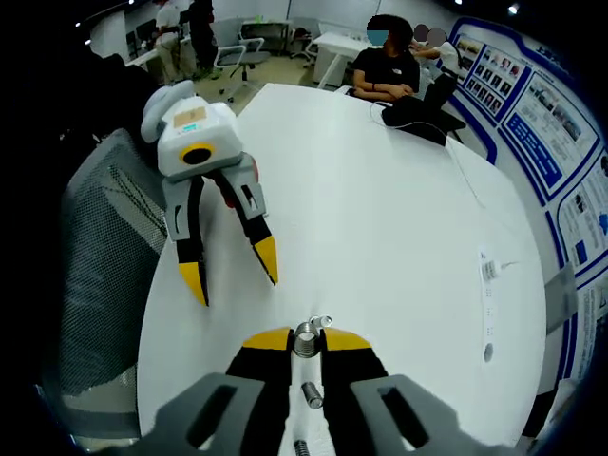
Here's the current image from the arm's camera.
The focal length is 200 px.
The additional distance from the camera to pixel (335, 323), beyond pixel (310, 354), is 11.9 cm.
Between pixel (225, 92) and pixel (198, 135), the one lying at greater depth is pixel (225, 92).
The distance separating pixel (405, 260) and pixel (310, 354) is roughly 22.9 cm.
Measured from the camera, pixel (405, 260) is 27.9 cm away.
Depth-wise, of pixel (288, 259) and pixel (166, 198), the nearer is pixel (166, 198).
distance from pixel (335, 323) to pixel (288, 259) is roughly 10.1 cm
From pixel (166, 198) to pixel (198, 135) it is 8.2 cm.
